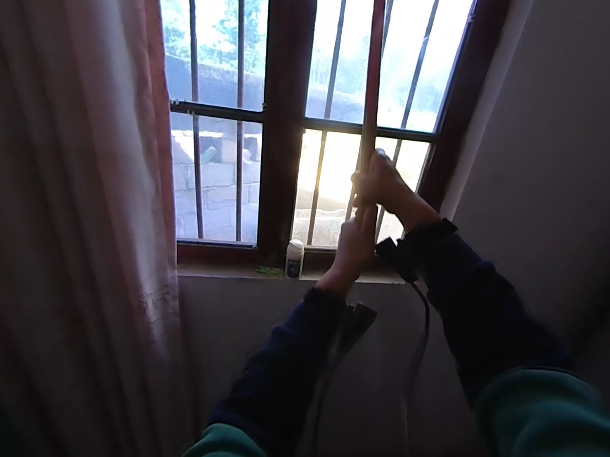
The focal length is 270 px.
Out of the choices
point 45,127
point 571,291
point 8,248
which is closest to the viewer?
point 45,127

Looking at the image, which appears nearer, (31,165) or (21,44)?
(21,44)

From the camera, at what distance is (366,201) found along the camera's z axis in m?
0.401

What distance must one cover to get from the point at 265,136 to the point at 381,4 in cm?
34.5

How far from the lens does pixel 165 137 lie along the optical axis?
1.785 ft

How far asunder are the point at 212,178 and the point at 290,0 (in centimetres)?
171.4

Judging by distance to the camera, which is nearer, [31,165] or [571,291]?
[31,165]

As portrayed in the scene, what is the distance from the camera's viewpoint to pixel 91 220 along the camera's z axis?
0.494 metres

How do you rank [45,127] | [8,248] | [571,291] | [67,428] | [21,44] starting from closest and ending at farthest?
[21,44], [45,127], [8,248], [67,428], [571,291]

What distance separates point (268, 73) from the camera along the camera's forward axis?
23.62 inches

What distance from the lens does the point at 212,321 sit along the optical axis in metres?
0.795

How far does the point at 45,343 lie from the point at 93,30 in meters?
0.612

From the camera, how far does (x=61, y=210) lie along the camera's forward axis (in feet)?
1.614

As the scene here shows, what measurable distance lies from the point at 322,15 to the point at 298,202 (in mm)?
462

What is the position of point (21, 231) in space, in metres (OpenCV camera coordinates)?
(-0.517, 0.005, 0.485)

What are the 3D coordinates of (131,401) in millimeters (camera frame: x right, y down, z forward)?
(-431, 427, 658)

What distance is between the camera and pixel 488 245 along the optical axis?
0.914 meters

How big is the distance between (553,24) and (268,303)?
1.179 meters

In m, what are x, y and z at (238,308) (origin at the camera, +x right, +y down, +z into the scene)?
(-0.204, 0.245, 0.817)

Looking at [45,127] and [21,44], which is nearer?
[21,44]

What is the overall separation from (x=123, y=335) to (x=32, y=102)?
472 mm

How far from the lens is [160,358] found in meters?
0.667

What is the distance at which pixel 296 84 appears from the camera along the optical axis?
60.4 cm
